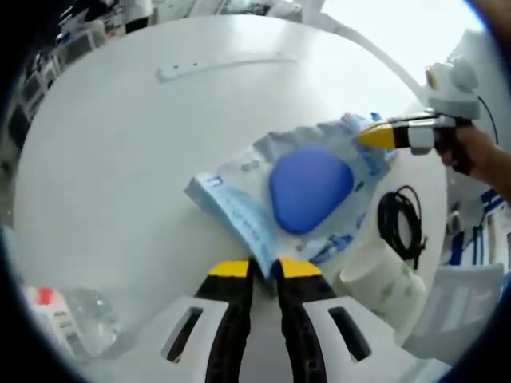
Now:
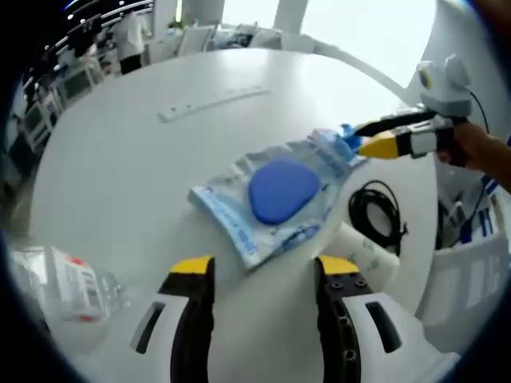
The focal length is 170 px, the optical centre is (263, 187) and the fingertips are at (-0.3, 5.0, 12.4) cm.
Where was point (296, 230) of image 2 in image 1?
[327, 244]
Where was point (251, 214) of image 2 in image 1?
[273, 217]
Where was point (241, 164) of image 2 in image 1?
[261, 147]
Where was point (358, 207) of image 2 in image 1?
[386, 213]
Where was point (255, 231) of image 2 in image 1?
[277, 244]
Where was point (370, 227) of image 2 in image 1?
[398, 240]
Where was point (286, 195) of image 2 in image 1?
[315, 194]
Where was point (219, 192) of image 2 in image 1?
[232, 185]
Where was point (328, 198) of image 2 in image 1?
[362, 201]
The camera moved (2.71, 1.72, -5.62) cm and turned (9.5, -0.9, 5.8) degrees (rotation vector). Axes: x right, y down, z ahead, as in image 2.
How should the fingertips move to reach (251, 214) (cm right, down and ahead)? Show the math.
In image 1: (273, 217)
Lens distortion: small
Without the rotation = (273, 217) rotated by (-9.5, 0.9, -5.8) degrees = (281, 246)
Disparity in y = 246 − 214 = 32 px
Pixels from centre = 246 − 187 = 59 px
Depth = (focal length × move down − pixels from centre × move ahead) ÷ disparity = (170 × 1.72 − 59 × (-5.62)) ÷ 32 = (292.4 − (-331.58)) ÷ 32 = 623.98 ÷ 32 = 19.5 cm
Right of the camera = (x − centre x) × depth ÷ focal length = (251 − 263) × 19.5 ÷ 170 = -1.4 cm
Down from the camera = (y − centre y) × depth ÷ focal length = (214 − 187) × 19.5 ÷ 170 = 3.1 cm
From the fingertips = (right, down, depth) − fingertips = (-1.4, 3.1, 19.5) − (-0.3, 5.0, 12.4) = (-1.1, -1.9, 7.1) cm
Between the fingers? no
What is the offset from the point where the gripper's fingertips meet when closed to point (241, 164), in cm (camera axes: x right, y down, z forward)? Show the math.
In image 1: (261, 147)
Lens distortion: small
Without the rotation = (261, 147) rotated by (-9.5, 0.9, -5.8) degrees = (261, 176)
Disparity in x = 261 − 241 = 20 px
Pixels from centre = 261 − 263 = -2 px
Depth = (focal length × move right − pixels from centre × move ahead) ÷ disparity = (170 × 2.71 − (-2) × (-5.62)) ÷ 20 = (460.7 − 11.24) ÷ 20 = 449.46 ÷ 20 = 22.5 cm
Right of the camera = (x − centre x) × depth ÷ focal length = (241 − 263) × 22.5 ÷ 170 = -2.9 cm
Down from the camera = (y − centre y) × depth ÷ focal length = (164 − 187) × 22.5 ÷ 170 = -3.0 cm
From the fingertips = (right, down, depth) − fingertips = (-2.9, -3.0, 22.5) − (-0.3, 5.0, 12.4) = (-2.6, -8.0, 10.1) cm
Between the fingers? no
